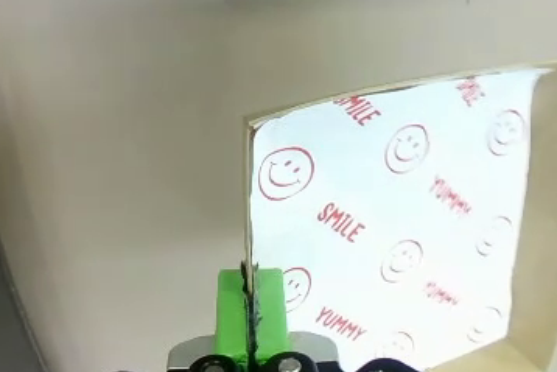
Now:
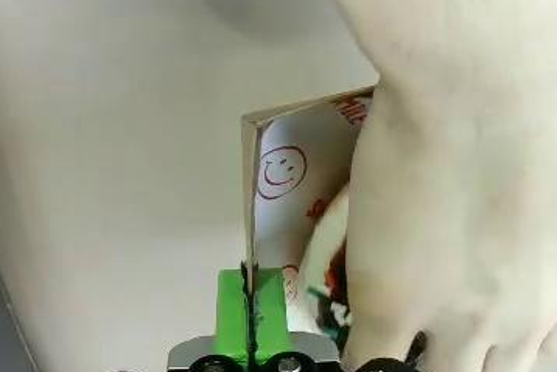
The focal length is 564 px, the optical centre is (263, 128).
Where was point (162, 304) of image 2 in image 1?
[169, 289]
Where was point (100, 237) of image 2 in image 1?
[107, 220]
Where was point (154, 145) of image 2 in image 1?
[164, 126]
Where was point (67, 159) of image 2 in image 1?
[76, 140]
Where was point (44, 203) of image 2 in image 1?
[51, 184]
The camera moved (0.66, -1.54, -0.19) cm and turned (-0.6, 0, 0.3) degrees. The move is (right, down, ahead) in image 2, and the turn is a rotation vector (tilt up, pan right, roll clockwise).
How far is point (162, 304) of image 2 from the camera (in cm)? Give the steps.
Match in image 1: (169, 289)
Lens distortion: too large to triangulate
Estimated depth: about 38.3 cm
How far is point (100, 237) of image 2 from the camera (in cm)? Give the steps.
Match in image 1: (107, 220)
Lens distortion: too large to triangulate
Estimated depth: about 36.3 cm
